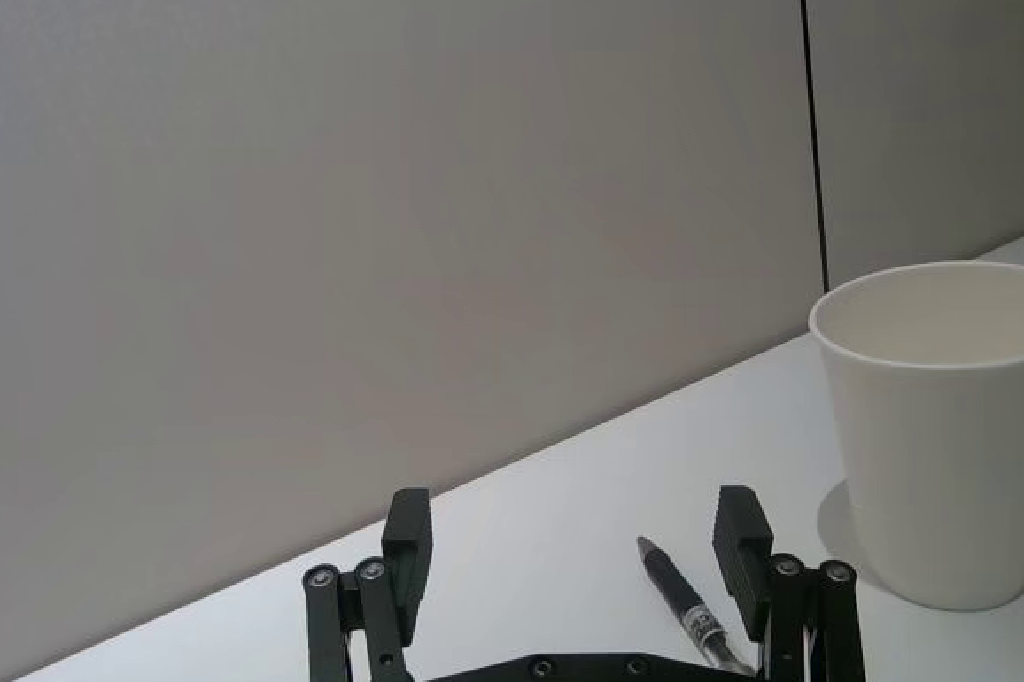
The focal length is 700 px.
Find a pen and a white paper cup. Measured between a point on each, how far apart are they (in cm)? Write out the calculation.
Pen: pixel (702, 627), depth ≈ 27.0 cm
White paper cup: pixel (978, 486), depth ≈ 23.5 cm
Offset across the image ≈ 10.6 cm
Depth offset = 27.0 − 23.5 = 3.5 cm
Distance = √(offset across the image² + depth offset²) = √(10.6² + 3.5²) = 11.2 cm
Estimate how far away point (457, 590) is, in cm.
34.0
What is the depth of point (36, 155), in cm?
29.6
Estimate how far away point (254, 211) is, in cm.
33.6
